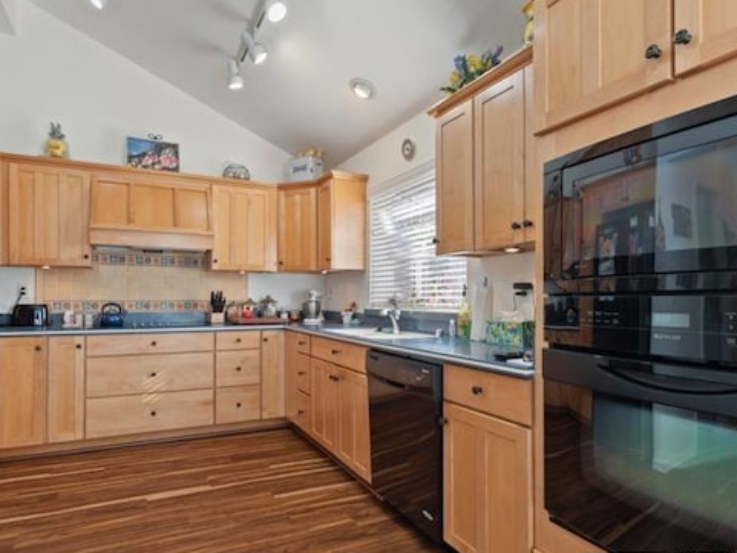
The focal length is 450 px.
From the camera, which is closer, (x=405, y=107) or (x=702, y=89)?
(x=702, y=89)

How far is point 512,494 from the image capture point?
1.67 m

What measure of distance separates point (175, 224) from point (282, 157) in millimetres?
1391

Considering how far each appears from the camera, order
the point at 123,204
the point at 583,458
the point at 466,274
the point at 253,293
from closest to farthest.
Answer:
the point at 583,458, the point at 466,274, the point at 123,204, the point at 253,293

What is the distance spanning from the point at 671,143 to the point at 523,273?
1270 millimetres

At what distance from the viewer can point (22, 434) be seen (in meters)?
3.02

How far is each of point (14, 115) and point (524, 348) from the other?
14.0 feet

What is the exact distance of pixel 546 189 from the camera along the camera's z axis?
165 cm

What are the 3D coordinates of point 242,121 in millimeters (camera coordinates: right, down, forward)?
(-1250, -1521, 4431)

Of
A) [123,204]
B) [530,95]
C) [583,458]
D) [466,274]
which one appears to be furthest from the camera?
[123,204]

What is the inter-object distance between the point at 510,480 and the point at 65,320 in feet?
12.1

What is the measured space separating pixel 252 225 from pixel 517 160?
110 inches

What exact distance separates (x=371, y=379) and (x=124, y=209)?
2664 mm

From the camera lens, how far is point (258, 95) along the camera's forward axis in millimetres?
3921

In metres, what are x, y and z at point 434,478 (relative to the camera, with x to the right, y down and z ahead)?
(0.29, 0.91, 2.03)

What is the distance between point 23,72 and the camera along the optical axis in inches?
143

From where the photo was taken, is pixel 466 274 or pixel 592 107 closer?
pixel 592 107

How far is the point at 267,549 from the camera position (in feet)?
6.66

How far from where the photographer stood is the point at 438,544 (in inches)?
81.3

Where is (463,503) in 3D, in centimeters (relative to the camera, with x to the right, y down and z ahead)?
(39, 94, 188)

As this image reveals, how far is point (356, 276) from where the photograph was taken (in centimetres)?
430

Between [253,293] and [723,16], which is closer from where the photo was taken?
[723,16]

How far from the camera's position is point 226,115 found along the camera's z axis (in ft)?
14.5
